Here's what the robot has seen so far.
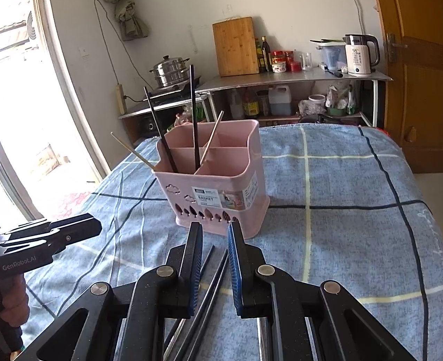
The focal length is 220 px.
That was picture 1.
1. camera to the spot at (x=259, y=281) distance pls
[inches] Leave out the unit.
3.0
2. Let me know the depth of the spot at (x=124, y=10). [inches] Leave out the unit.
46.4
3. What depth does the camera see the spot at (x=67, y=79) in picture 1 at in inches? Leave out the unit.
40.0
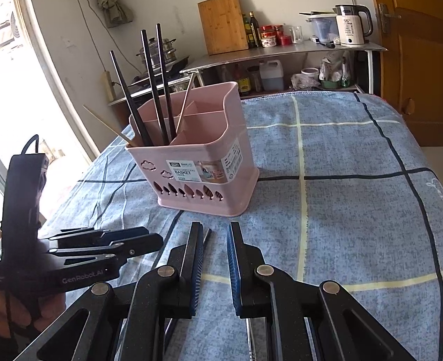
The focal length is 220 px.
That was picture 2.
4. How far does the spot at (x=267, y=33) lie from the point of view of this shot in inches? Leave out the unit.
45.3
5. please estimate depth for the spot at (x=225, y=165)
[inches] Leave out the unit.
8.9
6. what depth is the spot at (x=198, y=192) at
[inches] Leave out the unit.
10.7
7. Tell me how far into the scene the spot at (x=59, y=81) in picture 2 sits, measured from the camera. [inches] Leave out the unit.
38.0
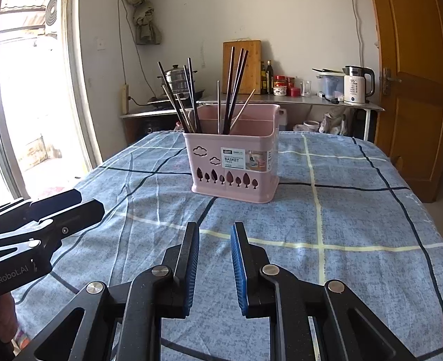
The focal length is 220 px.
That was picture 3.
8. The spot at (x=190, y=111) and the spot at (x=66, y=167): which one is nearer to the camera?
spot at (x=190, y=111)
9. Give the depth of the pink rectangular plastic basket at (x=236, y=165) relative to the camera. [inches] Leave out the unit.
12.8
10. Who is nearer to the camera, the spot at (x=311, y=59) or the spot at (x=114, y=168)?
spot at (x=114, y=168)
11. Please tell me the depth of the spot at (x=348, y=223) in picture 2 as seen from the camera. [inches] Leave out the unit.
8.1
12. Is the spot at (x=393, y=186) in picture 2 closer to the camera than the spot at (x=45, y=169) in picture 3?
Yes.
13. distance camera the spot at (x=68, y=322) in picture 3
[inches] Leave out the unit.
1.8
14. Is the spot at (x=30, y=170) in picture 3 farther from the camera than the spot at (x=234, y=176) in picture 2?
Yes.
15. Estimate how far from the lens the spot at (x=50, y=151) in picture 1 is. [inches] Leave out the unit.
118.9
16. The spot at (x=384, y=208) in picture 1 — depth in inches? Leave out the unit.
10.3
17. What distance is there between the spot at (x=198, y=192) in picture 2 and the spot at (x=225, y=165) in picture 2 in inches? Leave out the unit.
2.6
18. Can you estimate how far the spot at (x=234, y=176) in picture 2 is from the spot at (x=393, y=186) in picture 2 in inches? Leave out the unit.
8.4
